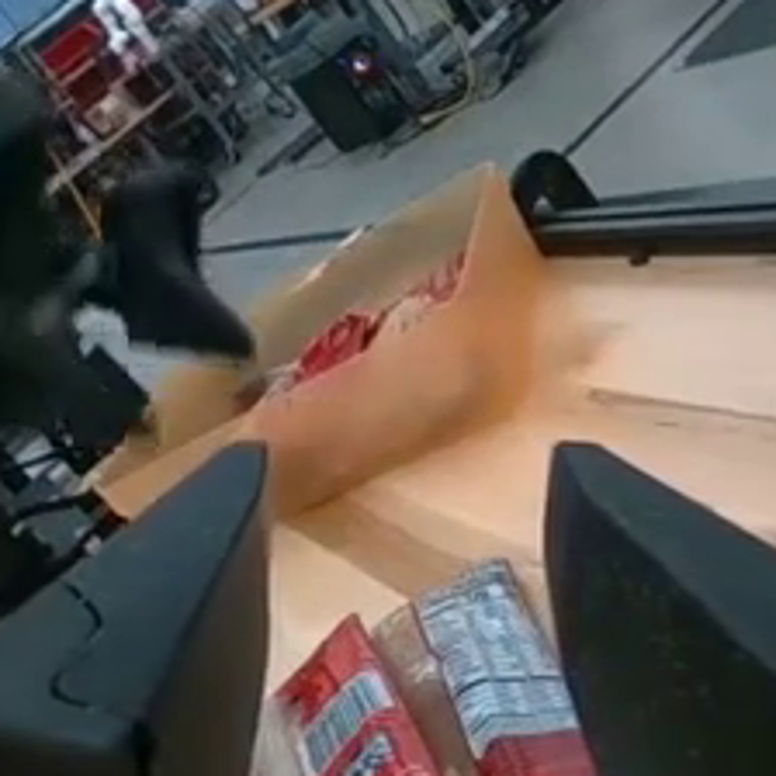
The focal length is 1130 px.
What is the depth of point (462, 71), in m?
4.85
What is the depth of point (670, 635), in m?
0.08
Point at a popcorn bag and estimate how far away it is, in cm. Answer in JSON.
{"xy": [400, 327], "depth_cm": 57.9}
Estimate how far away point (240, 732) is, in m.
0.09
